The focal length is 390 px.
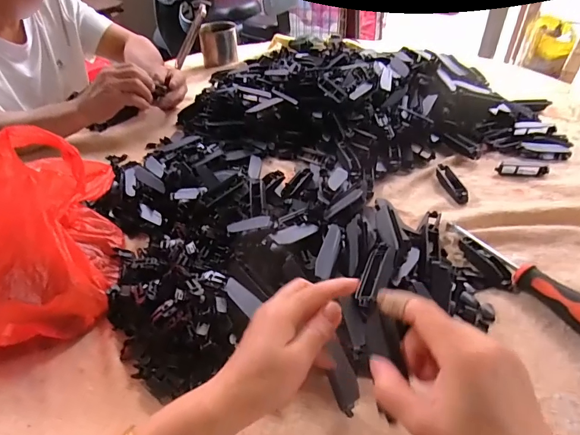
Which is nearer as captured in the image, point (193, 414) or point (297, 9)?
point (193, 414)

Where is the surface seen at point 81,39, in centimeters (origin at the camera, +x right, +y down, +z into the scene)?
(-50.4, -43.1, 90.1)

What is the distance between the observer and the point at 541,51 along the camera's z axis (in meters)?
1.616

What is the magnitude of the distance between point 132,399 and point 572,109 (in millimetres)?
808

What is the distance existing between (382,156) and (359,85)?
0.439ft

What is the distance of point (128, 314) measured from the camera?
388 mm

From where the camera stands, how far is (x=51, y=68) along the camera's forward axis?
88.5 centimetres

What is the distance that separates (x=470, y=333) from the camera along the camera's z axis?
0.241 metres

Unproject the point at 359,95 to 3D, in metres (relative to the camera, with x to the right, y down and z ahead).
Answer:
(0.107, -0.190, 0.618)

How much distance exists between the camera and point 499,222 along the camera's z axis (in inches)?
19.71

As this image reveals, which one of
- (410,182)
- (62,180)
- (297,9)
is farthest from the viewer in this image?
(297,9)

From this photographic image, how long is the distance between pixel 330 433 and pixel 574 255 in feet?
1.123

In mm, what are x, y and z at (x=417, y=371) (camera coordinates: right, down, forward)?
(87, 106, 278)

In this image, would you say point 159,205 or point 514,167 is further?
point 514,167

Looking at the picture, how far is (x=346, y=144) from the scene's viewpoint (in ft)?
1.962

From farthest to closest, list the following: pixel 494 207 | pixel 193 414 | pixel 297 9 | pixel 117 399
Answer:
1. pixel 297 9
2. pixel 494 207
3. pixel 117 399
4. pixel 193 414

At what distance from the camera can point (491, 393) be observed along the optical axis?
226mm

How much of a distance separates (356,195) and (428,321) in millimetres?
224

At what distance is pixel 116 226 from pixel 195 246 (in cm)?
12.2

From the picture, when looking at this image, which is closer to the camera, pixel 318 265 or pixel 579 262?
pixel 318 265

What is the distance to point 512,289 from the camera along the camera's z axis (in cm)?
43.3

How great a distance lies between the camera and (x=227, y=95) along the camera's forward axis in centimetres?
65.6

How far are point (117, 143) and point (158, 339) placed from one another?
1.497ft
